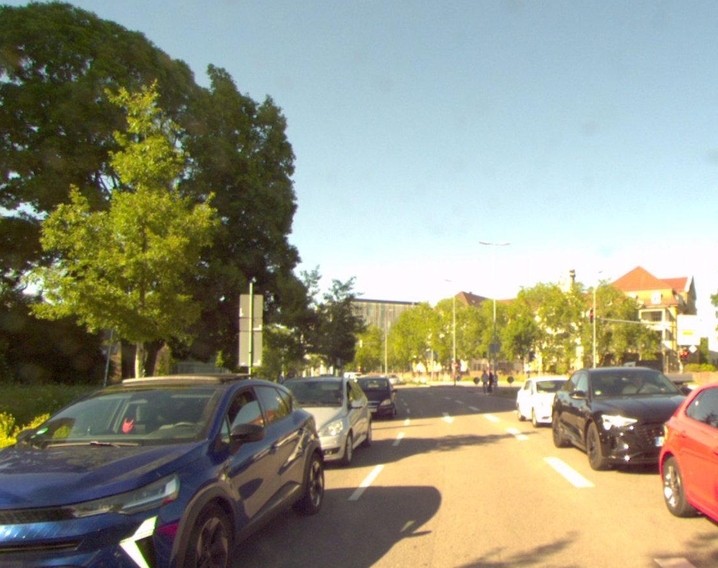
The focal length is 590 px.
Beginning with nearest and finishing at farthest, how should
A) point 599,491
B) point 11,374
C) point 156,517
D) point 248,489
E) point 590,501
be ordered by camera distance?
point 156,517 < point 248,489 < point 590,501 < point 599,491 < point 11,374

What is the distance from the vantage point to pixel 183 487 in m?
4.07

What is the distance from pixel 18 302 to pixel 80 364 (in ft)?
16.3

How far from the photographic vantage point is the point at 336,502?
7.75 meters

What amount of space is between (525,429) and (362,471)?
7.41 m

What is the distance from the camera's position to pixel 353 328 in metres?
33.3

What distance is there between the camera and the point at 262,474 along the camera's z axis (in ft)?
17.1

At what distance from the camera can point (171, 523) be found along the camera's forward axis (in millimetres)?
3824

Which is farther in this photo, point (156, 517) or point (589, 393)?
point (589, 393)

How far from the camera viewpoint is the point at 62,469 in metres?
4.39

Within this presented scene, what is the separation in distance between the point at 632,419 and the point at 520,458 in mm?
3461

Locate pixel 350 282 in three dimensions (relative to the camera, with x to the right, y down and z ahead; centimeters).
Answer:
(-21, 7, 3379)

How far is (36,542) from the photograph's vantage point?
3339 mm

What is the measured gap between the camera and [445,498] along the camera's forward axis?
759 centimetres

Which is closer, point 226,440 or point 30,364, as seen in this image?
point 226,440

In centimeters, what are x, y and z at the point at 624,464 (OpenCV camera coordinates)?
(369, 248, 736)

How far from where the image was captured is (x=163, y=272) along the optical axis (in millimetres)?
10393

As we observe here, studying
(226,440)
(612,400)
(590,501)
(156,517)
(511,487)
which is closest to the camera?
(156,517)

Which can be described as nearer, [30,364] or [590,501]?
[590,501]

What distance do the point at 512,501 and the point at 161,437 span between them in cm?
414

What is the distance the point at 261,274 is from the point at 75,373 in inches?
531

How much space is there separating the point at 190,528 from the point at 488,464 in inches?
292

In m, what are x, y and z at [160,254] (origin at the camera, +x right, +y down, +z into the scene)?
(-2.90, -0.35, 10.02)
